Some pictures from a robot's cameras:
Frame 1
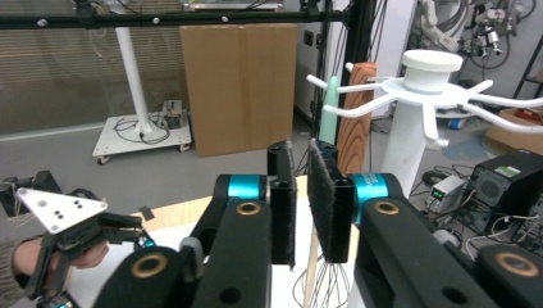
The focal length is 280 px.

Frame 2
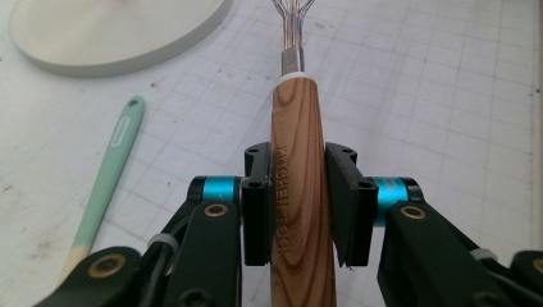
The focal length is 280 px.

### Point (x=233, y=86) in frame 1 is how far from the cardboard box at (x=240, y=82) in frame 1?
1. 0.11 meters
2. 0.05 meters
2. 0.05 meters

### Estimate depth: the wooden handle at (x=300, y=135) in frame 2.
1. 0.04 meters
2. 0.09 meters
2. 0.09 meters

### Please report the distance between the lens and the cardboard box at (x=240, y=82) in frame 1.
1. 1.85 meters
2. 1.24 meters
1. 1.85 meters

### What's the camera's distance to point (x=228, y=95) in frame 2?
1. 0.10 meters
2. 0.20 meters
2. 0.20 meters

